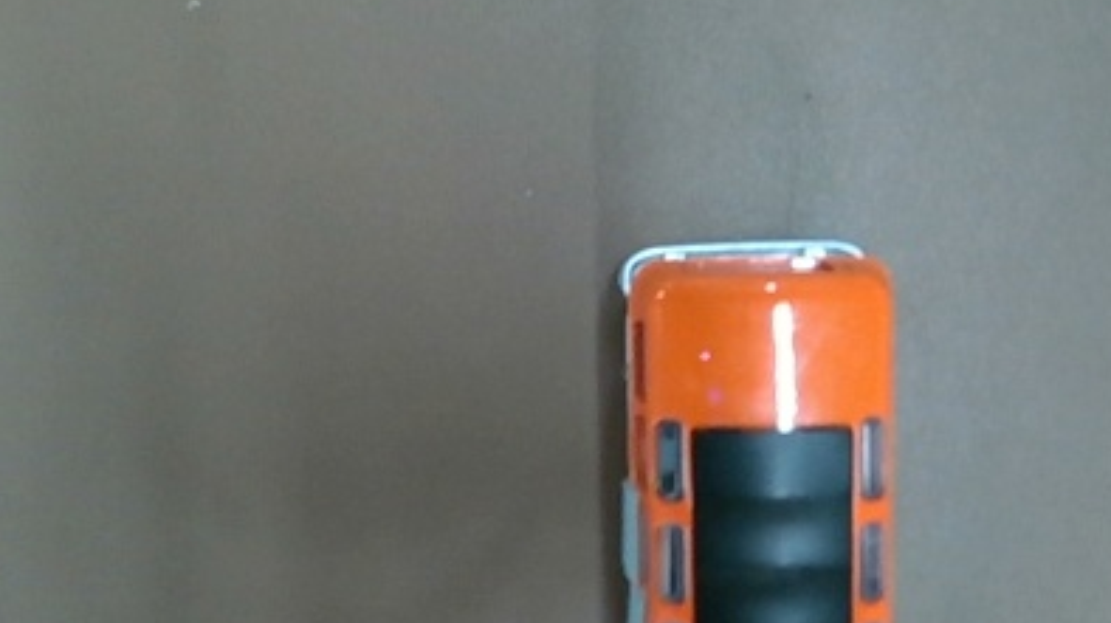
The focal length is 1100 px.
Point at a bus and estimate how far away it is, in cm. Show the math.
Pixel: (765, 562)
Edges: (624, 557), (892, 554)
Apparent size = √((892 - 624)² + (557 - 554)²) = 268 px
Physical size ≈ 5.0 cm
Distance from the camera = focal length × physical size / apparent size = 1100 × 5.0 / 268 = 20.5 cm
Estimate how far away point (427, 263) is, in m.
0.237
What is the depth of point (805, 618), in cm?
19.3
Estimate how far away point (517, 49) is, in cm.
23.1
